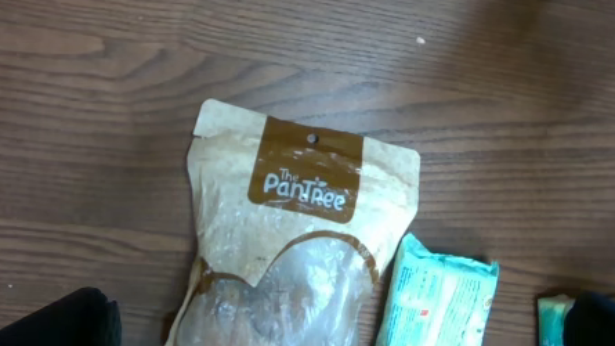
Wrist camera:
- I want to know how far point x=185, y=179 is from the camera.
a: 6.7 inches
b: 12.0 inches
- b
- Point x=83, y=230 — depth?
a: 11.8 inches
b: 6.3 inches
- a
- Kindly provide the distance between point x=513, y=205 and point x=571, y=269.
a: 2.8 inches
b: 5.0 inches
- a
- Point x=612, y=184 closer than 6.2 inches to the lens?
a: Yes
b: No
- b
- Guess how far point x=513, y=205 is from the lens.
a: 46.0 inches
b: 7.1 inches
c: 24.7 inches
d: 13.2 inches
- d
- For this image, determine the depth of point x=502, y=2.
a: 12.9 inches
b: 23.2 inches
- a
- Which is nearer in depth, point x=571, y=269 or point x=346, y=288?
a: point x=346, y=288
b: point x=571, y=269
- a
